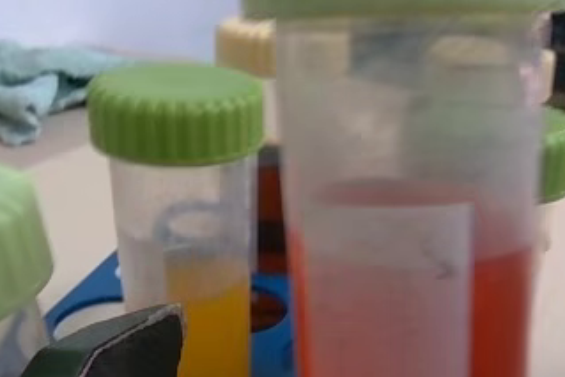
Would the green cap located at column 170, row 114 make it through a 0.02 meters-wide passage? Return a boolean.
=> False
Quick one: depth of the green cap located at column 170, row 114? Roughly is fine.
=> 0.13 meters.
